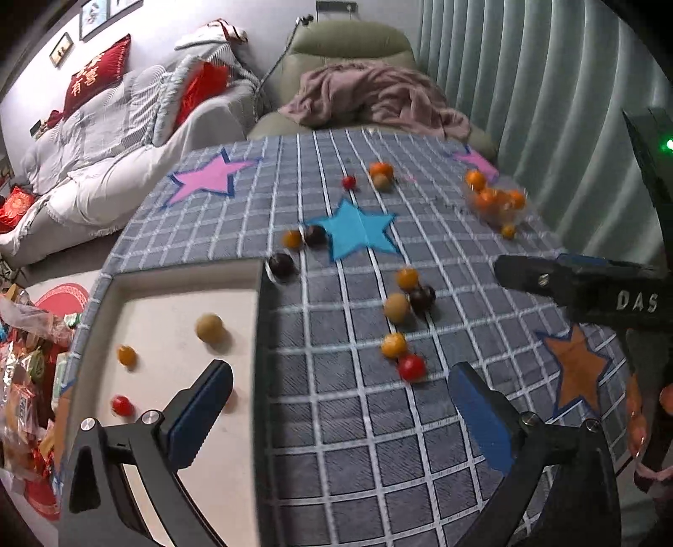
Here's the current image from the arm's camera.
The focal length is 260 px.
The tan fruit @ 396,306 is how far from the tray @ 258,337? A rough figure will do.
approximately 5 inches
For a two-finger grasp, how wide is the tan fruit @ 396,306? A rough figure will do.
approximately 1 inch
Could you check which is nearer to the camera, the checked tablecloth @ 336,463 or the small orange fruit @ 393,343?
the checked tablecloth
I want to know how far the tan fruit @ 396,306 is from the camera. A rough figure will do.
approximately 9 inches
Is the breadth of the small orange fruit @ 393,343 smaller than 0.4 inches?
no
